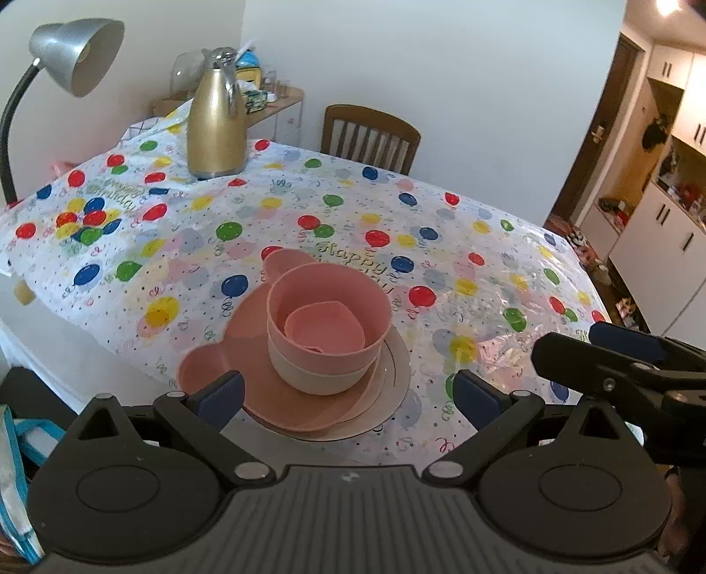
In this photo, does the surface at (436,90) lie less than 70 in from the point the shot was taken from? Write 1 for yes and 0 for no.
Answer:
1
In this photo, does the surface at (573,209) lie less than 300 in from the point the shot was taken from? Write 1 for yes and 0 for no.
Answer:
1
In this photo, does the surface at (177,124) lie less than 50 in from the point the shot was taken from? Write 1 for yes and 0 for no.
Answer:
1
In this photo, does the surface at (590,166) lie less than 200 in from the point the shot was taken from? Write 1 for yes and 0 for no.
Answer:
1
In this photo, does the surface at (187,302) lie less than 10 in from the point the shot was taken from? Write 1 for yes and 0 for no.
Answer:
0
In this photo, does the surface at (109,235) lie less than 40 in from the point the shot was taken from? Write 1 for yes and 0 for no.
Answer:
1
